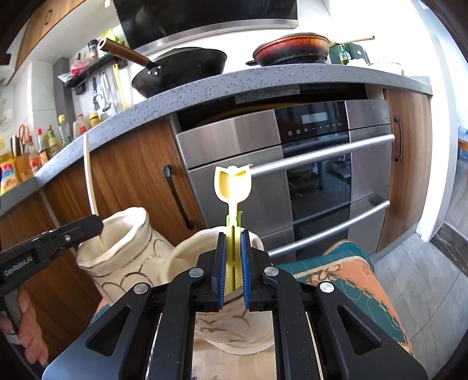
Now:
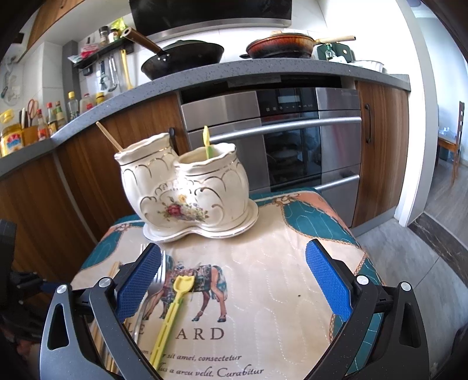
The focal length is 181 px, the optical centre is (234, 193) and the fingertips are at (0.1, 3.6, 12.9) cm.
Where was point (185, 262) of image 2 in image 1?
[198, 372]
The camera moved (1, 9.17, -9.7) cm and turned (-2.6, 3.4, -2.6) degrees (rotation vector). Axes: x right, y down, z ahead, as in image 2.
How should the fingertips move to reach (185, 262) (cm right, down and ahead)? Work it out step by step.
Match in image 1: (198, 372)
Lens distortion: too large to triangulate
Depth ≈ 21.9 cm
Right of the camera ≈ -6.3 cm
Down from the camera ≈ 9.1 cm
Offset = (right, down, depth) - fingertips = (-6.3, 9.1, 21.9) - (0.1, 3.6, 12.9) = (-6.4, 5.5, 9.0) cm
Between the fingers? no
